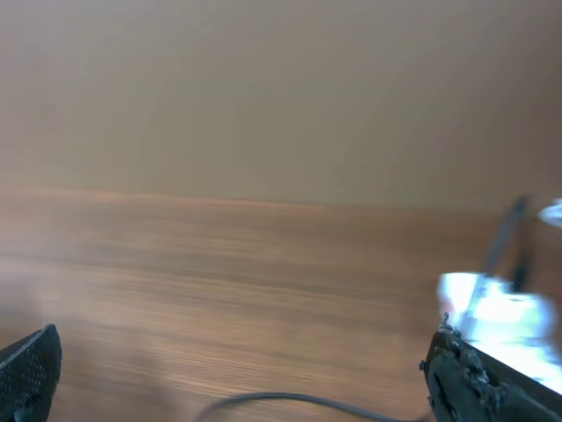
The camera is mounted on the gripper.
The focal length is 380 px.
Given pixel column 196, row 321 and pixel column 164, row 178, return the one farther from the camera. pixel column 164, row 178
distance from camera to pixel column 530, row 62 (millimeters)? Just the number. 532
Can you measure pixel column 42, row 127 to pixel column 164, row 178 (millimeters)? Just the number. 239
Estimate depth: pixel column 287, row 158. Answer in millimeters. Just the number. 619
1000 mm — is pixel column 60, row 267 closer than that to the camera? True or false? True
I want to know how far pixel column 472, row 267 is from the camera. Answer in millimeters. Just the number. 481
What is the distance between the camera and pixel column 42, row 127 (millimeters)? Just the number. 638
